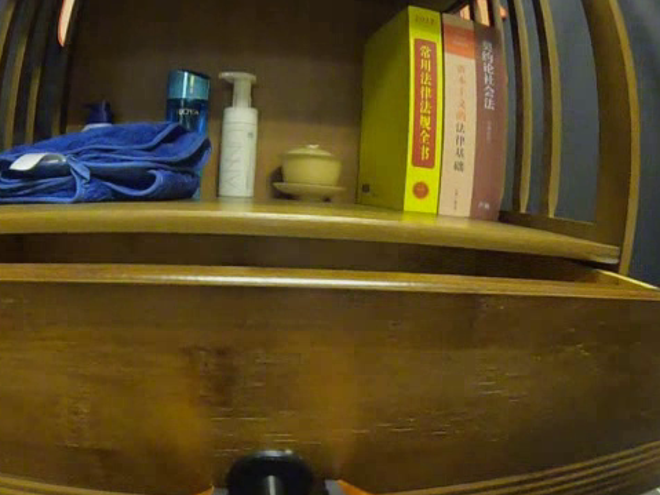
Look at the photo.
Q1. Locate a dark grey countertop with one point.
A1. I don't see a dark grey countertop.

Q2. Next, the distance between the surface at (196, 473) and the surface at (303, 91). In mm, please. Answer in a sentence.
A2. Measured in 3D, the distance from the surface at (196, 473) to the surface at (303, 91) is 577 mm.

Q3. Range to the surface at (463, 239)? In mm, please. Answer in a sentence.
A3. The depth of the surface at (463, 239) is 274 mm.

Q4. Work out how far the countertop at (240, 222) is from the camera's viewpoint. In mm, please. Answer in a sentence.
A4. The distance from the camera to the countertop at (240, 222) is 245 mm.

